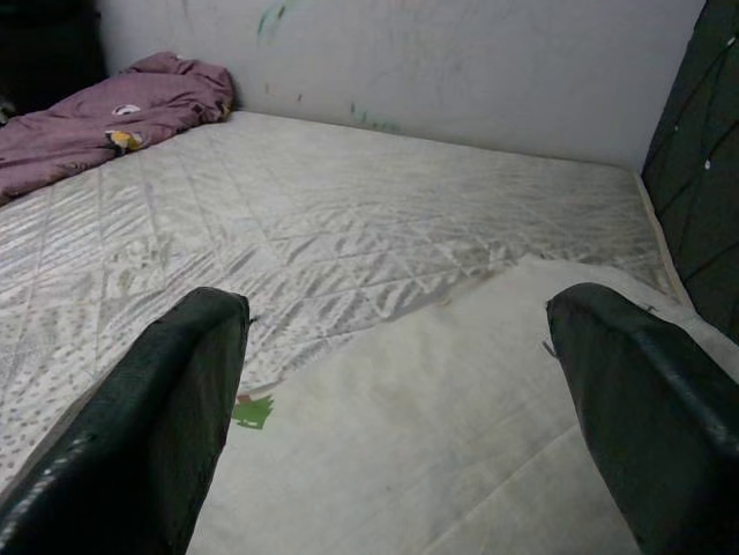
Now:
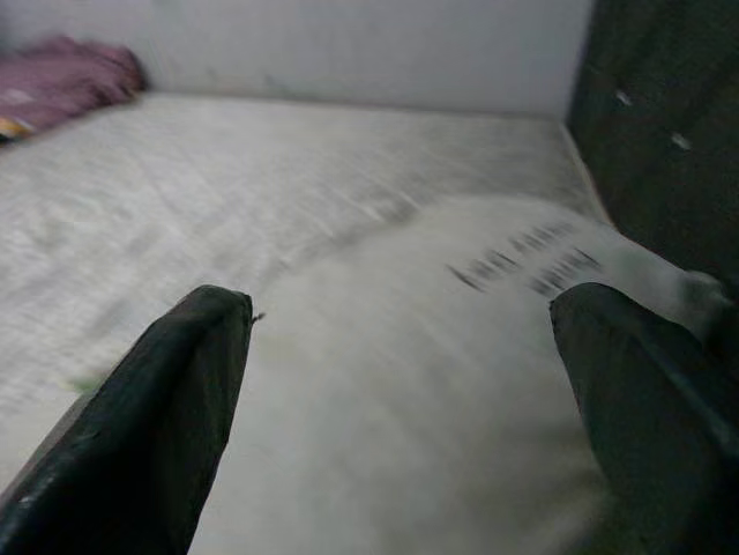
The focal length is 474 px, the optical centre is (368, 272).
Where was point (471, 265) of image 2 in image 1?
hidden
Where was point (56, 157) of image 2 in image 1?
[162, 171]
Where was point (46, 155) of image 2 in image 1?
[154, 168]
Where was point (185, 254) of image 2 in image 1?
[277, 279]
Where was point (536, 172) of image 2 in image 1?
[609, 226]
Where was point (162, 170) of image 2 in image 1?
[254, 192]
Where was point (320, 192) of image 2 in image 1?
[399, 228]
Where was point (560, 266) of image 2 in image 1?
hidden
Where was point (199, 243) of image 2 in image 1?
[289, 269]
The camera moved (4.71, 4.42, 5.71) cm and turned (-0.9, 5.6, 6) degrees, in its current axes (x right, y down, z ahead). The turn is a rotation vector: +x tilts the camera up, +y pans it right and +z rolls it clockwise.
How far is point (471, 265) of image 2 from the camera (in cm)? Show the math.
In image 1: hidden, so can't triangulate
Depth by eye ≈ 36.4 cm
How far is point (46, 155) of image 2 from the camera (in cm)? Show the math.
In image 1: (154, 168)
Lens distortion: small
Corrected for the turn = (154, 168) rotated by (0.9, -5.6, -6) degrees = (84, 181)
Shift in x = 84 − 46 = 38 px
Pixels from centre = 84 − 368 = -284 px
Depth = (focal length × move right − pixels from centre × move ahead) / shift = (474 × 4.71 − (-284) × 5.71) / 38 = (2232.54 − (-1621.64)) / 38 = 3854.18 / 38 = 101.4 cm
